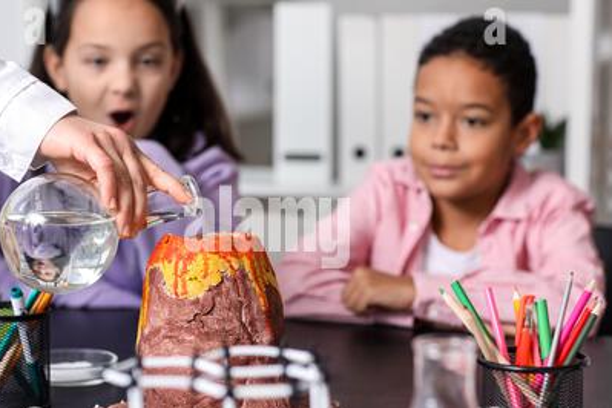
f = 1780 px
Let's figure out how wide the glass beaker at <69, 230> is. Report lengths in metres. About 0.09 metres, judging by the image.
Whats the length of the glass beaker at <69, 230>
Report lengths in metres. About 0.16 metres, I think.
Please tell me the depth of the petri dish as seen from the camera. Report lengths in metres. I'd estimate 1.70 metres.
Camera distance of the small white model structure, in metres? Somewhere near 1.31 metres.
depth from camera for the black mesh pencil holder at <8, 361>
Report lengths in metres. 1.55 metres.
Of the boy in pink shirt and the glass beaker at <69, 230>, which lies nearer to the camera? The glass beaker.
